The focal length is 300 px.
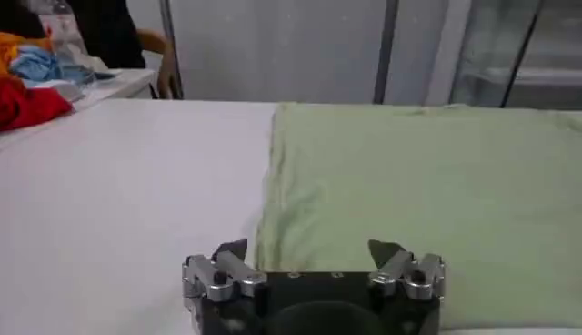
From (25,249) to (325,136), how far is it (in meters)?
0.383

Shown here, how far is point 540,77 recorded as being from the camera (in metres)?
1.122

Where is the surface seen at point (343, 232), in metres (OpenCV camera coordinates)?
(0.049, 0.058, 0.287)

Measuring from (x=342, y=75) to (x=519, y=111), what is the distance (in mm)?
1281

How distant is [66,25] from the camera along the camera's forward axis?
646mm

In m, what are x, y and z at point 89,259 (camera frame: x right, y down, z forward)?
(-0.174, 0.076, 0.256)

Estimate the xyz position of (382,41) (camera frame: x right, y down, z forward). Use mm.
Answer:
(510, -732, 1686)

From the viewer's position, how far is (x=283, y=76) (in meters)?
1.806

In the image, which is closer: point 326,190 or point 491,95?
point 326,190

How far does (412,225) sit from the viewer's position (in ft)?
0.980

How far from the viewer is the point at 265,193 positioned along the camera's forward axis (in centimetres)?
34.4

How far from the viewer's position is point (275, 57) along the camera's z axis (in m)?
1.757

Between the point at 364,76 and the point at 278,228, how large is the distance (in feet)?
5.489

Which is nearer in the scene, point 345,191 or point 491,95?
point 345,191

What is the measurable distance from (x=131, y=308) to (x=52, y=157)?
30.7 centimetres

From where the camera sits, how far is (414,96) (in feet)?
5.971

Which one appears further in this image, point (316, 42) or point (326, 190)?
point (316, 42)

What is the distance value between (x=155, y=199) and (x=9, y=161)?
24.0cm

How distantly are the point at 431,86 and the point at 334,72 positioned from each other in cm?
57.3

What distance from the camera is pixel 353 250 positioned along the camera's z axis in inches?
10.52

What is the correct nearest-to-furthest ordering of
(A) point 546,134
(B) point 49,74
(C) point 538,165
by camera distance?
(C) point 538,165 → (A) point 546,134 → (B) point 49,74

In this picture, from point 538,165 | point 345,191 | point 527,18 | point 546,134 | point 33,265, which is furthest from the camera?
point 527,18

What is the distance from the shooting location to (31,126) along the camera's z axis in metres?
0.501
